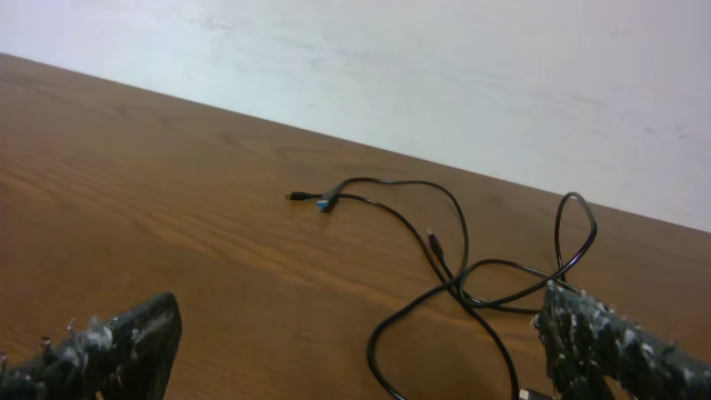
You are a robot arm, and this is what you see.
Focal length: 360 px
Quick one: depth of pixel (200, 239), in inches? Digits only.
14.0

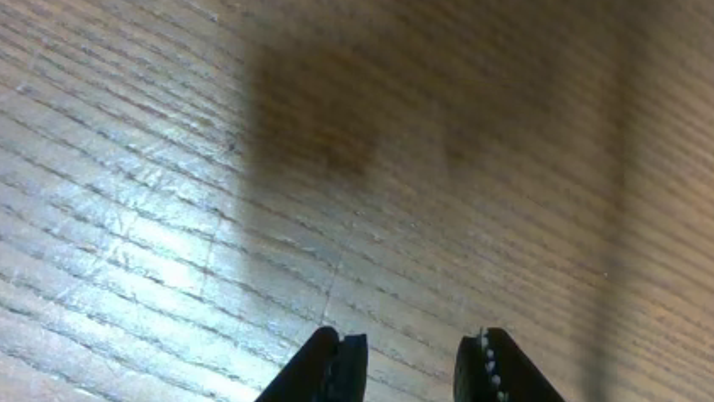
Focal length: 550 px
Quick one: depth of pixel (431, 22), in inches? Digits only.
4.8

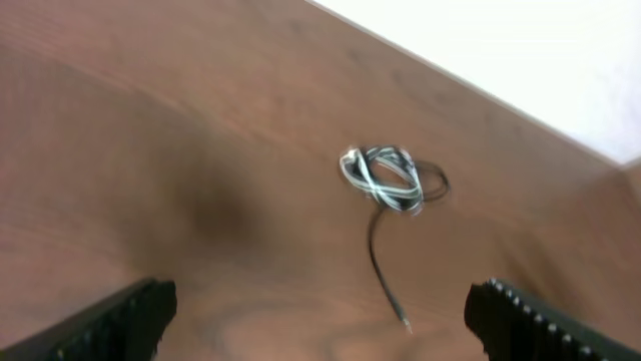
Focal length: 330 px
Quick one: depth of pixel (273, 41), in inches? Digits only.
19.5

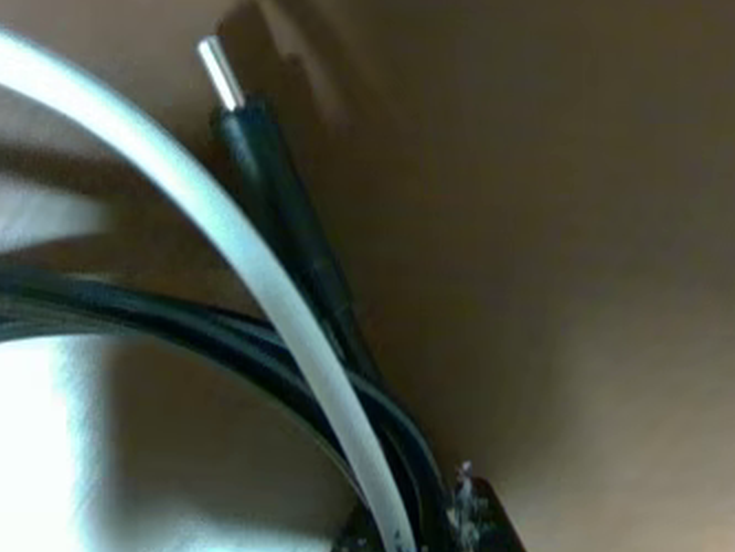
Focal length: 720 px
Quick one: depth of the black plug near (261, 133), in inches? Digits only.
3.3

